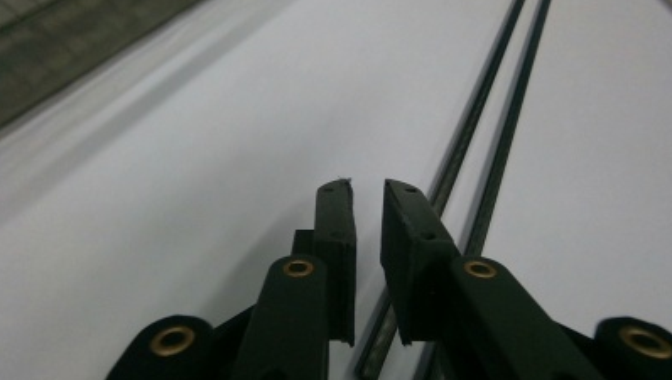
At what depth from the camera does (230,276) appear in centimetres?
12.3

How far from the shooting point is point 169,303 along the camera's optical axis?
0.118 m

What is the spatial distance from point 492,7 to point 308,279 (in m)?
0.187

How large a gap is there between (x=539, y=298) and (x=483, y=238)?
0.088 feet

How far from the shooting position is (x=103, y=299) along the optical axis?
0.384 ft

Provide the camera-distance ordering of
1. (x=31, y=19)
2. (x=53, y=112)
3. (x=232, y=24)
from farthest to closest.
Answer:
1. (x=232, y=24)
2. (x=53, y=112)
3. (x=31, y=19)

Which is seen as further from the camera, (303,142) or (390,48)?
(390,48)

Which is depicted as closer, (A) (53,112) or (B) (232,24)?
(A) (53,112)

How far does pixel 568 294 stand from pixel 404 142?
0.081m

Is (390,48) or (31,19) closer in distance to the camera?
(31,19)

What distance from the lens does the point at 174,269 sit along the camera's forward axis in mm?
123

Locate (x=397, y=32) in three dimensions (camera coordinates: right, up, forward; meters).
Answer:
(0.030, 0.076, 0.177)

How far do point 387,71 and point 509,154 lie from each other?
6.4 centimetres

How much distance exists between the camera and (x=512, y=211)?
14.1 centimetres

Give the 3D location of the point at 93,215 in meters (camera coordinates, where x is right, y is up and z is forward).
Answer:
(-0.086, -0.009, 0.129)

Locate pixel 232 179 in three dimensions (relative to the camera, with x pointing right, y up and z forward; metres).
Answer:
(-0.039, 0.004, 0.138)

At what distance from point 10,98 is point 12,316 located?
78 mm

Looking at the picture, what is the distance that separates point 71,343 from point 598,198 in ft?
0.636

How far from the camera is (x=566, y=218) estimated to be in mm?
141

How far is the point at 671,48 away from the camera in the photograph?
0.186 m

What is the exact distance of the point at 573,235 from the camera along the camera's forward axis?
13.8 centimetres

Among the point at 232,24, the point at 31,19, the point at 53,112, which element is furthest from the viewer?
the point at 232,24

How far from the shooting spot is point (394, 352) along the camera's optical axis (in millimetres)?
116
